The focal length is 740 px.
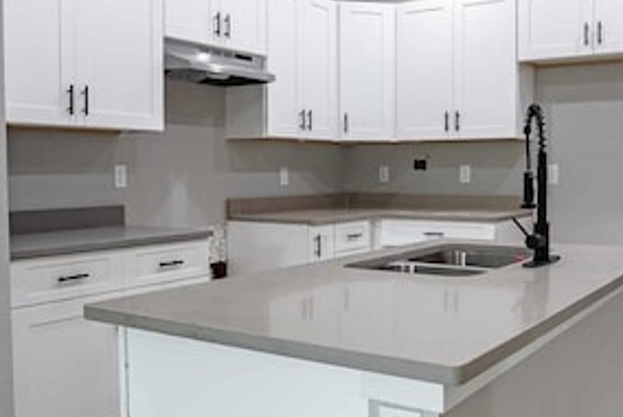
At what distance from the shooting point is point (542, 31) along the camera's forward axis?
14.4 feet

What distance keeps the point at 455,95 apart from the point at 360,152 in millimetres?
1011

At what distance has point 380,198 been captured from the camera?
544cm

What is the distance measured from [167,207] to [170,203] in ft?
0.09

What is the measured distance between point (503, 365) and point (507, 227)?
323 cm

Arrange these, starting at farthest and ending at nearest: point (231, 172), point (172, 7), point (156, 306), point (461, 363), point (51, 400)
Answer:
point (231, 172) > point (172, 7) > point (51, 400) > point (156, 306) > point (461, 363)

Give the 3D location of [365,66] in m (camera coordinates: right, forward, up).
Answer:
(0.37, 4.93, 0.95)

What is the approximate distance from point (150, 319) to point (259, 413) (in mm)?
279

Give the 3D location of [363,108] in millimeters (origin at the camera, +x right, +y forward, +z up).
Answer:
(352, 4923, 666)

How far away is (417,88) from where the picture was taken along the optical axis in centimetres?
489

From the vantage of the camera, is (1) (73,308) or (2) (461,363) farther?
(1) (73,308)

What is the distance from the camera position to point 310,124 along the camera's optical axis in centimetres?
464

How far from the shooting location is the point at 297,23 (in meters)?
4.51

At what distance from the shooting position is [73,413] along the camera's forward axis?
2.95m

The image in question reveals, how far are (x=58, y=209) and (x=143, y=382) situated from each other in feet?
7.19

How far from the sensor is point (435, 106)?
4.83 m

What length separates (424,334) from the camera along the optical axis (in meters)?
1.26

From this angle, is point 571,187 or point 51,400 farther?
point 571,187

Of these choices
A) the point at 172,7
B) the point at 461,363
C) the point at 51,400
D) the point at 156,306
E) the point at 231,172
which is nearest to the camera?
the point at 461,363

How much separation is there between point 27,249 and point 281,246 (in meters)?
1.76

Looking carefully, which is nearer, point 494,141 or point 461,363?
point 461,363

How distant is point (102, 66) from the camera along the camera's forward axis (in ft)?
11.0

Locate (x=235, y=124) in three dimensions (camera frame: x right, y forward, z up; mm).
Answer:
(-447, 4499, 509)
